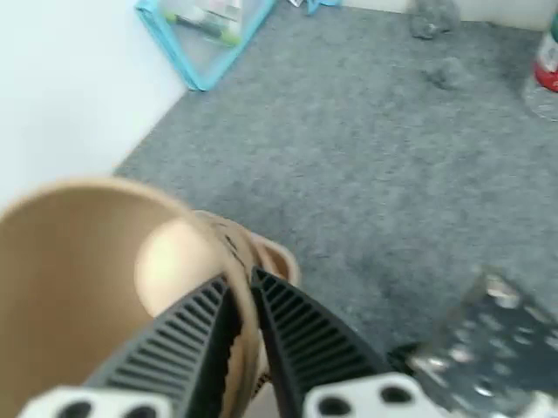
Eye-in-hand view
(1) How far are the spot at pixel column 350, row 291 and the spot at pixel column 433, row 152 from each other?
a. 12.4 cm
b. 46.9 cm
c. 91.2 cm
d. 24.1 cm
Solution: a. 12.4 cm
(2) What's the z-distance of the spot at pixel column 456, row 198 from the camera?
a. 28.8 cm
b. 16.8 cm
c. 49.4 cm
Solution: a. 28.8 cm
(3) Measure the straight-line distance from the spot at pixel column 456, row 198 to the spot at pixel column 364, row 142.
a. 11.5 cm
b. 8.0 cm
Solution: b. 8.0 cm
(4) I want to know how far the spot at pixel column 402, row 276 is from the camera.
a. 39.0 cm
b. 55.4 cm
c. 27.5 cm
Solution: c. 27.5 cm
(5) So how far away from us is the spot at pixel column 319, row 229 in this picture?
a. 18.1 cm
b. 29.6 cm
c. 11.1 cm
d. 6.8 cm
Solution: b. 29.6 cm
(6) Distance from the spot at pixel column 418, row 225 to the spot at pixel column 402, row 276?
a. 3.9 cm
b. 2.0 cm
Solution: a. 3.9 cm
